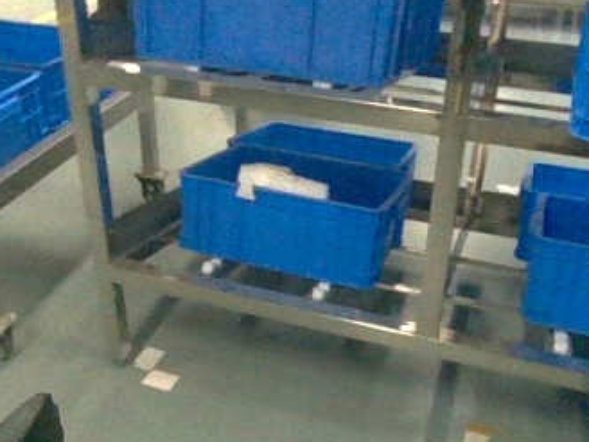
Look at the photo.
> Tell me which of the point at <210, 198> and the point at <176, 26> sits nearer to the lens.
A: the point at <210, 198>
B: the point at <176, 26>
B
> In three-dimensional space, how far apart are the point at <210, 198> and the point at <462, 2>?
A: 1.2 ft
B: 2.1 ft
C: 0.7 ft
B
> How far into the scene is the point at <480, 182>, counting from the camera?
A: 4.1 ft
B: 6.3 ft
B
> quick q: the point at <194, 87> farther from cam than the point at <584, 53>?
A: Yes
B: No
A
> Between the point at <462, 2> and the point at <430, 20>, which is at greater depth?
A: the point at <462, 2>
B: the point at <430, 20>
B
